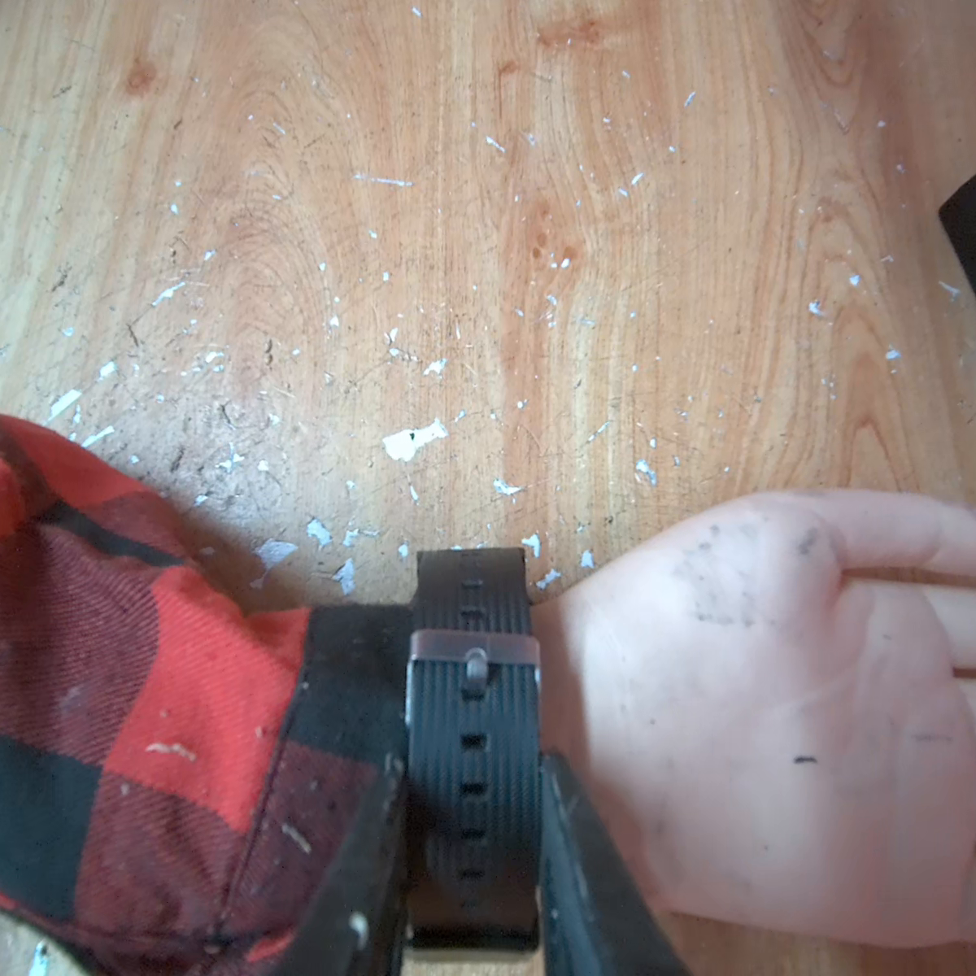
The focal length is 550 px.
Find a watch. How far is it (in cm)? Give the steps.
Location: (472, 682)
Endpoints: (408, 750), (538, 750)
Apparent size = 538 - 408 = 130 px
Real size ≈ 2.1 cm
Distance from the camera = focal length · real size / apparent size = 550 · 2.1 / 130 = 8.9 cm
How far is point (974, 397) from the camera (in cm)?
17.9
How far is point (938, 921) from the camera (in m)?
0.12
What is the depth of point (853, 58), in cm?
21.0
